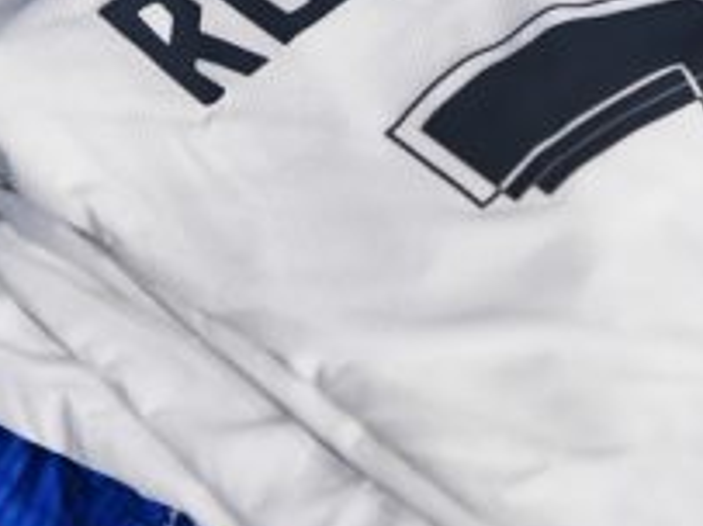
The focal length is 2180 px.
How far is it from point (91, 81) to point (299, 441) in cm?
15

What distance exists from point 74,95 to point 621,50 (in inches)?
8.1

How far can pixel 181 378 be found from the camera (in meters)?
0.80

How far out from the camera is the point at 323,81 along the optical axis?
804mm

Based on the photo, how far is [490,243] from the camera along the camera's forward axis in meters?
0.77

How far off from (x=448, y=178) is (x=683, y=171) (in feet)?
0.28

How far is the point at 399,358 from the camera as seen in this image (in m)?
0.75

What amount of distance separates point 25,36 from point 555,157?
200 mm

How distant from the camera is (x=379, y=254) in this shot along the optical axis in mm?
774

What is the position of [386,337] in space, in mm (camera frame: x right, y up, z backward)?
(12, -26, -759)

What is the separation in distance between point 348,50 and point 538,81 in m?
0.07

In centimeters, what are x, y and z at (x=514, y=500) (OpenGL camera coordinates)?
(5, -8, -73)

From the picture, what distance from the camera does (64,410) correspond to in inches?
31.9

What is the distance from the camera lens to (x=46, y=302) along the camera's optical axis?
0.82 meters

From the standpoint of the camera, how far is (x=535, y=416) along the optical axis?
0.74 m

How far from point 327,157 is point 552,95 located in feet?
0.28

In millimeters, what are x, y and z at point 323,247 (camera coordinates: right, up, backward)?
(-10, 6, -779)

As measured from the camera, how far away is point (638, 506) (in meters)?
0.73
